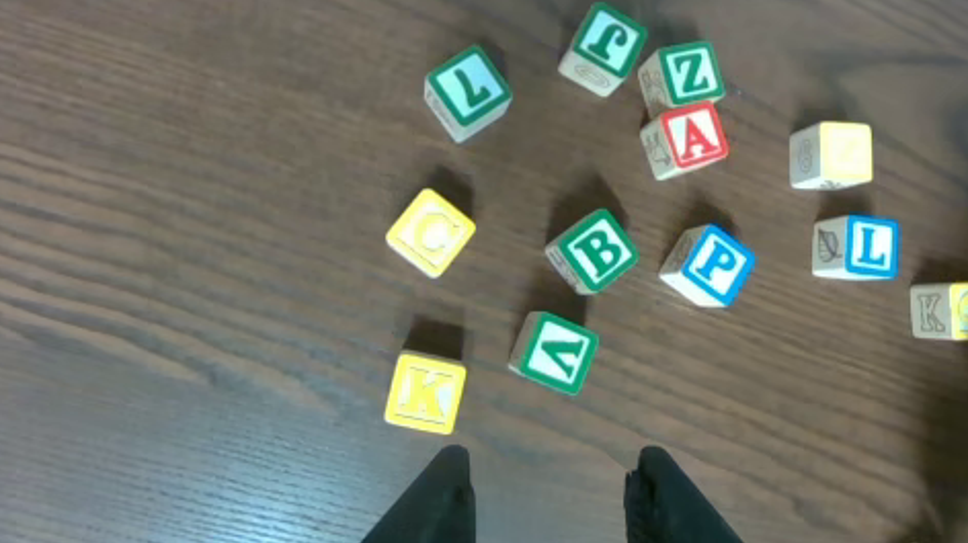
Determine whether the yellow cube at pixel (429, 234) is narrower than 1 centimeter. (yes/no)
No
Give me the width of the red-faced cube at pixel (686, 142), please. Use a full sentence.
To fit around the red-faced cube at pixel (686, 142), the fingers should spread 3.8 centimeters.
Give me the range from the camera to the green-faced cube at pixel (466, 87). Use a full sentence.
The camera is separated from the green-faced cube at pixel (466, 87) by 30.6 centimeters.
How far is it from the green-faced cube at pixel (466, 87) over to the red-faced cube at pixel (686, 142)? Use a full sentence.
The actual distance between the green-faced cube at pixel (466, 87) and the red-faced cube at pixel (686, 142) is close to 10.9 centimeters.
